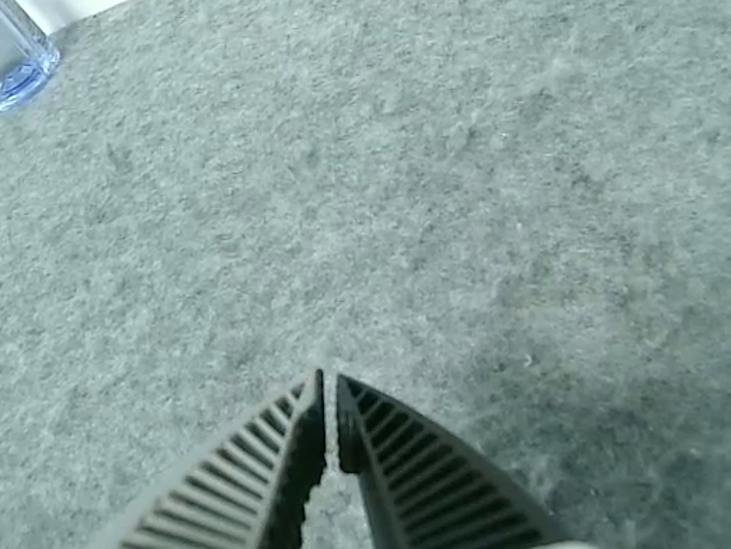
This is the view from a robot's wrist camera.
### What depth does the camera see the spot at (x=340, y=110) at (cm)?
28 cm

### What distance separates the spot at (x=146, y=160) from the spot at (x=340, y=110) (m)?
0.10 m

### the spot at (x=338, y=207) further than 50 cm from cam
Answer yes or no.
No

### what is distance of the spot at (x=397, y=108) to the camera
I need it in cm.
27 cm

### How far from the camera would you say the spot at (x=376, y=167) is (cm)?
26 cm

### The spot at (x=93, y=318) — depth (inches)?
10 in

